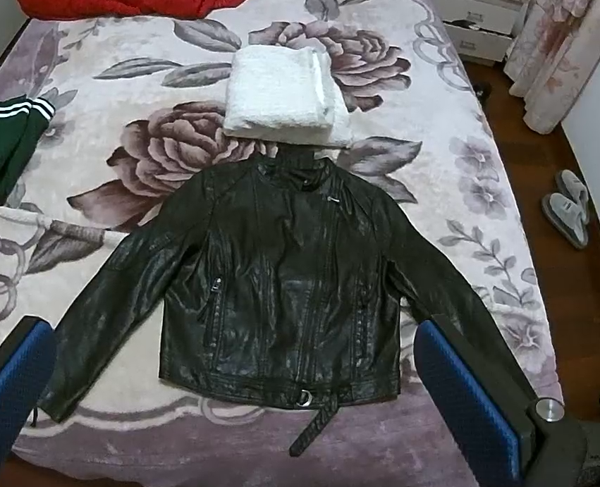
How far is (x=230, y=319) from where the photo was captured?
30.43 inches

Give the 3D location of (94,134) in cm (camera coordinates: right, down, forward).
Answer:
(-47.9, -25.2, 92.1)

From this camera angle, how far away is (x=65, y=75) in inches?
39.39

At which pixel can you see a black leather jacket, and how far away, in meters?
(280, 284), 0.812 meters

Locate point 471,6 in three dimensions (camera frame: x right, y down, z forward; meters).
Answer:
(0.844, -1.063, 1.723)

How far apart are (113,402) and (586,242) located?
180.8cm

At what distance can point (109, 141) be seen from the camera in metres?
0.918

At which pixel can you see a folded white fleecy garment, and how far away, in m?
[284,94], 0.928 m

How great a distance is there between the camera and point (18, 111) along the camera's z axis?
2.866 ft

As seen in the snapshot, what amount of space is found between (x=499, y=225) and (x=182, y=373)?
0.783 metres

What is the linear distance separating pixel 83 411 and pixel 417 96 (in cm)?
109.2

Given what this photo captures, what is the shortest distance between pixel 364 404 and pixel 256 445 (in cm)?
20.4

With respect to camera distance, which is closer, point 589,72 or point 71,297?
point 71,297

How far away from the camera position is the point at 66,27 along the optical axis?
1101mm

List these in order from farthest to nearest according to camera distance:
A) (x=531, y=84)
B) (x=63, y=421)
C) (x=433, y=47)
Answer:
(x=531, y=84) → (x=433, y=47) → (x=63, y=421)

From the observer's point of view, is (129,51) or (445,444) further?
(129,51)

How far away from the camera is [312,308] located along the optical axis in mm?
812

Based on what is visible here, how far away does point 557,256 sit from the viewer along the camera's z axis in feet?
5.223

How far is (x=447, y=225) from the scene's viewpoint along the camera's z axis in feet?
3.135
